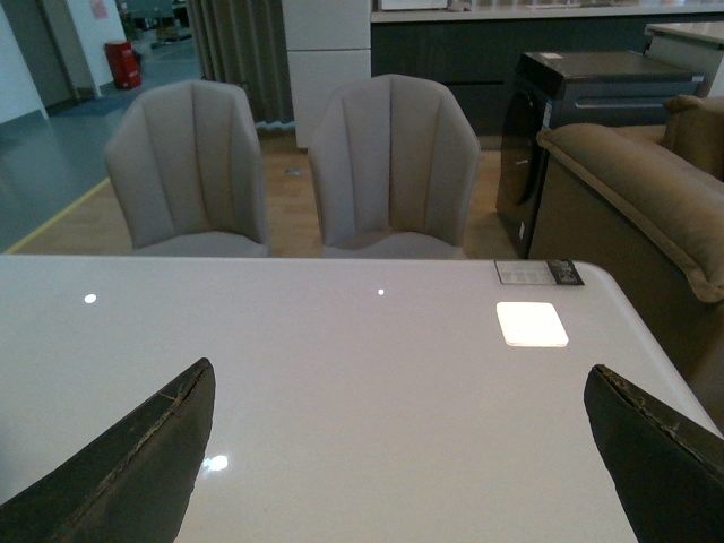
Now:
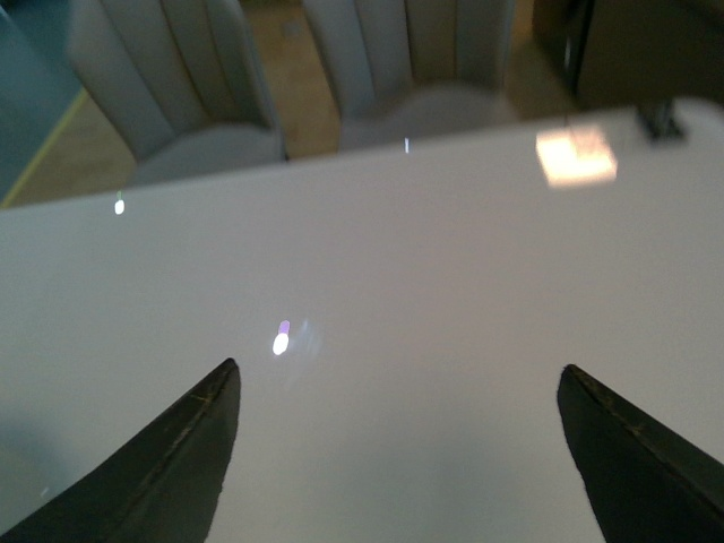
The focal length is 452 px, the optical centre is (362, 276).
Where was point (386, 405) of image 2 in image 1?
[315, 445]
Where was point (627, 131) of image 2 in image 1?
[539, 275]
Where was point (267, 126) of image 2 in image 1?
[258, 240]
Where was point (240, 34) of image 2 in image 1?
[253, 162]
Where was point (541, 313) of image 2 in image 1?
[456, 392]
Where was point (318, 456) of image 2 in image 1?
[248, 478]
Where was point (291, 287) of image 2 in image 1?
[253, 347]
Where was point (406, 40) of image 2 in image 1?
[386, 192]
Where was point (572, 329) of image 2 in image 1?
[479, 407]
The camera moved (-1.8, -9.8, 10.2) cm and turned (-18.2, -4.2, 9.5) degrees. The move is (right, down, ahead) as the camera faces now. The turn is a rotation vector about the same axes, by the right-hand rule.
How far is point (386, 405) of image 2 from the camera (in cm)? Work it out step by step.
Same point in image 1: (315, 445)
Lens distortion: small
With the camera's turn undone = (315, 445) rotated by (18.2, 4.2, -9.5) degrees = (365, 297)
Disparity in y = 297 − 405 = -108 px
Pixels from centre = 297 − 276 = 21 px
Depth = (focal length × move down − pixels from centre × move ahead) ÷ disparity = (452 × (-9.8) − 21 × 10.2) ÷ (-108) = (-4429.6 − 214.2) ÷ (-108) = -4643.8 ÷ (-108) = 43.0 cm
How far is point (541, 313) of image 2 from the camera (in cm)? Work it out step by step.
Same point in image 1: (456, 392)
Lens distortion: small
With the camera's turn undone = (456, 392) rotated by (18.2, 4.2, -9.5) degrees = (495, 228)
Disparity in y = 228 − 313 = -85 px
Pixels from centre = 228 − 276 = -48 px
Depth = (focal length × move down − pixels from centre × move ahead) ÷ disparity = (452 × (-9.8) − (-48) × 10.2) ÷ (-85) = (-4429.6 − (-489.6)) ÷ (-85) = -3940 ÷ (-85) = 46.4 cm
